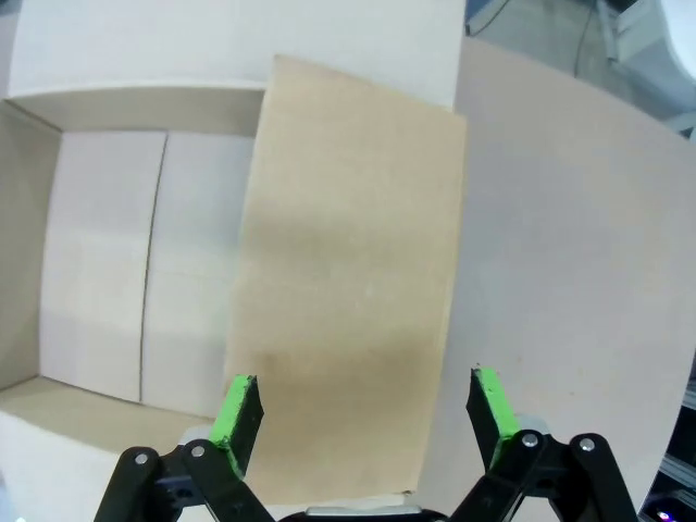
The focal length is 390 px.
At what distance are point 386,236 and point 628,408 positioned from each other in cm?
37.4

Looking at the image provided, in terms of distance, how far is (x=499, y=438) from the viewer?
0.321 ft

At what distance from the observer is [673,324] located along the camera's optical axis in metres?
0.357

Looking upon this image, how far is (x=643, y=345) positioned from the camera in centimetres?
35.2

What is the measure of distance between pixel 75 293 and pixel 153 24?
0.787 ft

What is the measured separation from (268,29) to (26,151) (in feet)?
0.759

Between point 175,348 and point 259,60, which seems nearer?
point 259,60

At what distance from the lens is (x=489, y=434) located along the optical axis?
4.22 inches

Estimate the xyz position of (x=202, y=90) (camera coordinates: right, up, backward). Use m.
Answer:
(-0.092, 0.109, -0.213)

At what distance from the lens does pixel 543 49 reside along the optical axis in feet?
4.070

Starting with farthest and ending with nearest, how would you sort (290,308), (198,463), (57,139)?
(57,139), (290,308), (198,463)

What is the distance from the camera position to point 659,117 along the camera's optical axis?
129.3 centimetres

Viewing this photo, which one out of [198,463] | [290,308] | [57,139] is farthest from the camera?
[57,139]

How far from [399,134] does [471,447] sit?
0.288m

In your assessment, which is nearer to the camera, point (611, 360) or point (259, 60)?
point (259, 60)

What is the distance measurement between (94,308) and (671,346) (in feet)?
2.028

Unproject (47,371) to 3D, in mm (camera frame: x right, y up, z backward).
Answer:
(-300, -100, -295)

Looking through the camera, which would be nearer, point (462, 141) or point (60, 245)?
point (462, 141)

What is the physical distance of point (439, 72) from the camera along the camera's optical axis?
0.219 m

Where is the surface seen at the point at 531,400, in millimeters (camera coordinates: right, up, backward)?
(171, -126, -339)

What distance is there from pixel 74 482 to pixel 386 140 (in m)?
0.323

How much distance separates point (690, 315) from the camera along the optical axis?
14.17 inches

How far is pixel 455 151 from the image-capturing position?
216 mm
